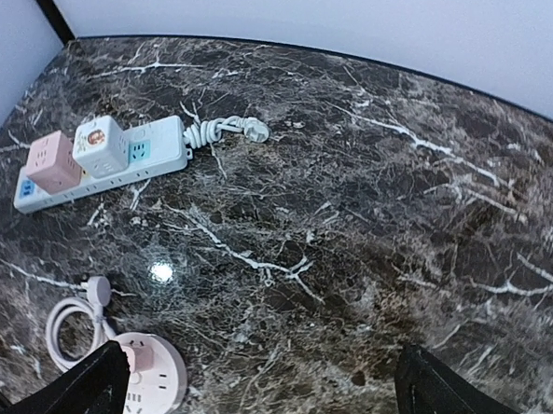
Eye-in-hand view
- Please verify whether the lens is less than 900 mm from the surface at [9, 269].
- Yep
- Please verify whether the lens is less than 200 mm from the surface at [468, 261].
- Nope
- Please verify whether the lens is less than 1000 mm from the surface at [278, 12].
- Yep
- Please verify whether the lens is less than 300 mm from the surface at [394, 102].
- Nope
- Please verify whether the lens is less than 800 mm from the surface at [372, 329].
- Yep
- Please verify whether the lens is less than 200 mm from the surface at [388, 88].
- Nope
